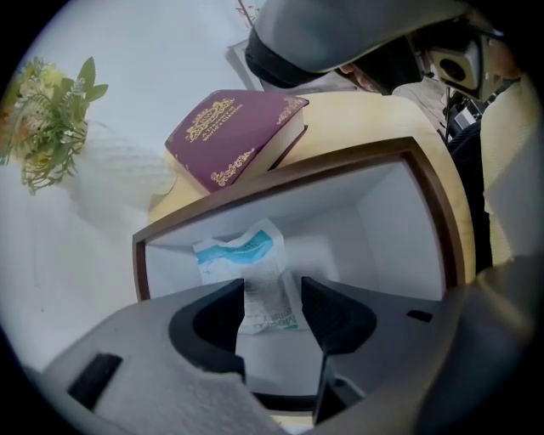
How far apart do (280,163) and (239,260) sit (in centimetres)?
12.7

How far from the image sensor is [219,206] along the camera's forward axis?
0.059m

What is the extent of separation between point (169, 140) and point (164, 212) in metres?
0.137

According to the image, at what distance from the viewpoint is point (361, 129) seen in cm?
14.3

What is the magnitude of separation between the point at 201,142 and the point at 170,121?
278 mm

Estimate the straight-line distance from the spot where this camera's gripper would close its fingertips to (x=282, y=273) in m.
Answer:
0.016

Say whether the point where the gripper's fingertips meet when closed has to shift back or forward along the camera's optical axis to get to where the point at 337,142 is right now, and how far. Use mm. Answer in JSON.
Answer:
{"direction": "forward", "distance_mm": 38}

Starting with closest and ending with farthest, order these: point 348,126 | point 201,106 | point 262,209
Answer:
point 262,209, point 348,126, point 201,106

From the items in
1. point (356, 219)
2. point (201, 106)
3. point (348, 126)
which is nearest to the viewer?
point (356, 219)

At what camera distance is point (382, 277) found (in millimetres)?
92

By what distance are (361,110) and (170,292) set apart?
1.136 feet

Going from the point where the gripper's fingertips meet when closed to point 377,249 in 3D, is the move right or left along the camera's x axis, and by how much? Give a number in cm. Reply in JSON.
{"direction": "right", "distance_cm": 8.7}

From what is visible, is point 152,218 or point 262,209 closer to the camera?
point 262,209

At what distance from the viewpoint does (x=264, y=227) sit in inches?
3.79

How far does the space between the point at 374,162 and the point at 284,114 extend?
0.399 feet

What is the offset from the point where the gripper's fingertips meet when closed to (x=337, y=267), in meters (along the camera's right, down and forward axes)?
(0.056, -0.004, 0.004)

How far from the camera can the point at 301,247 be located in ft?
0.413

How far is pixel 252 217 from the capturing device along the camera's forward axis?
8.4 centimetres

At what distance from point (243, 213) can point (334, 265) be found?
102 mm

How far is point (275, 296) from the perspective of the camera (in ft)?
0.308

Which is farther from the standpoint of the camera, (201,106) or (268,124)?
(201,106)

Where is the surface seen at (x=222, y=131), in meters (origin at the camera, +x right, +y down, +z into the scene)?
(-0.064, -0.109, 0.140)

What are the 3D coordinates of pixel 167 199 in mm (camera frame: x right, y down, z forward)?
(-201, -34, 206)

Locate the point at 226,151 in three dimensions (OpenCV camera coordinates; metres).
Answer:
(-0.050, -0.072, 0.128)

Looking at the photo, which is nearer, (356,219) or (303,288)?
(303,288)

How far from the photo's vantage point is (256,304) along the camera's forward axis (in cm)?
10.2

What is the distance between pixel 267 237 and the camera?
98mm
